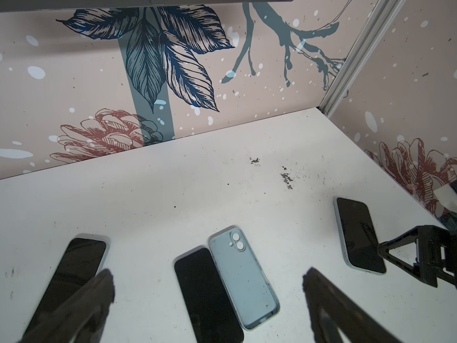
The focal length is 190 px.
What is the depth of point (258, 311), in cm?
32.8
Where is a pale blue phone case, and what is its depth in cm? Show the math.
Position in the image: (255, 301)
Endpoints: (225, 287), (261, 268)
Span in pixels = √((261 - 225)² + (287 - 268)²) = 41 px
True span ≈ 7.5 cm
Depth = focal length · true span / span in pixels = 190 · 7.5 / 41 = 34.8 cm
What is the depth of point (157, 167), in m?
0.493
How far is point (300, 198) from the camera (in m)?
0.466
